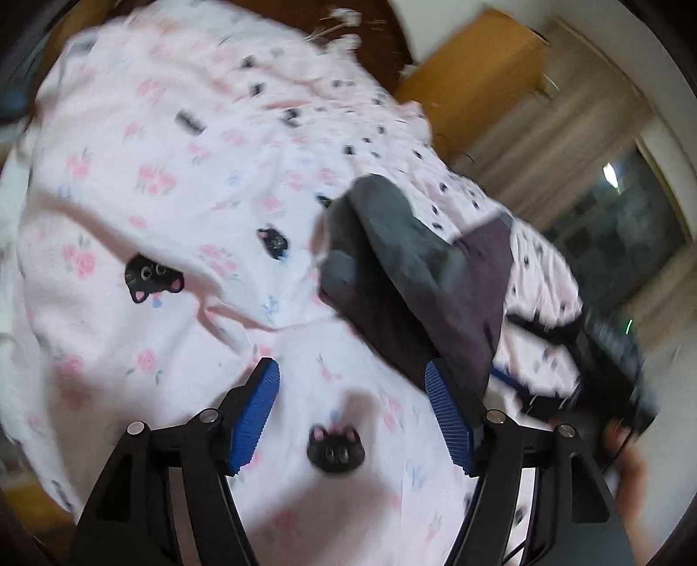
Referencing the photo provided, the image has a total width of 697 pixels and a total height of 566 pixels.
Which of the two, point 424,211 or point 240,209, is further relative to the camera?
point 424,211

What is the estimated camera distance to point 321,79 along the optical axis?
0.512 meters

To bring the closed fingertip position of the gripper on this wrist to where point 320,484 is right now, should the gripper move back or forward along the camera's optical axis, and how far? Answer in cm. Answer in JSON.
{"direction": "back", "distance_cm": 4.8}

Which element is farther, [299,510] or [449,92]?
[449,92]

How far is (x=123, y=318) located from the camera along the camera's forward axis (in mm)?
66

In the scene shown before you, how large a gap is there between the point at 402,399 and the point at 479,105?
171.2cm

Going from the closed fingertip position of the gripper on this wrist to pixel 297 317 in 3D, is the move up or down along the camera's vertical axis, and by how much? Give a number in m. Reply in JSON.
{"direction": "up", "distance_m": 0.024}

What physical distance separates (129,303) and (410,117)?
3.812ft

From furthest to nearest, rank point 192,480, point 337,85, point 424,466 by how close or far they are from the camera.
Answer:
point 337,85
point 424,466
point 192,480

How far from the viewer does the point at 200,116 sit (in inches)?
5.73

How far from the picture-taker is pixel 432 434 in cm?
14.4

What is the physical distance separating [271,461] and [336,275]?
106 millimetres

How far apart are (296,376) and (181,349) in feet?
0.156

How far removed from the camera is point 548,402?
0.593 ft

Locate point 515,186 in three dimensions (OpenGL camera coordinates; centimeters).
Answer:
(120.2, 78.3, -155.5)

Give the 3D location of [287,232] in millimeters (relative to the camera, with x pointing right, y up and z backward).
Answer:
(-38, 39, -159)

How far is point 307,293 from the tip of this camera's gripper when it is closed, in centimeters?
4.3

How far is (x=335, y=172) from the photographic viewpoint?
27.8 centimetres

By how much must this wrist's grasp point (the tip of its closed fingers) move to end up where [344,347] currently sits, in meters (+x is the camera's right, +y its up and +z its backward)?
(-0.002, 0.008, -0.006)

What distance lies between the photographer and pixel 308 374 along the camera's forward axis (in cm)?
11.0

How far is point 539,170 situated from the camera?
1.408 meters

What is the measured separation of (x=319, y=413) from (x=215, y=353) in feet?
0.158

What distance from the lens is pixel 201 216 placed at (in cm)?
10.6

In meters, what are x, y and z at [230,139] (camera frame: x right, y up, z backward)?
(-0.090, 0.118, -0.164)

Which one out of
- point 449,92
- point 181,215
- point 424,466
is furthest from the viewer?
point 449,92

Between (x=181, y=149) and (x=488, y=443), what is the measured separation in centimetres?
19.6

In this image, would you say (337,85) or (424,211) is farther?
(337,85)
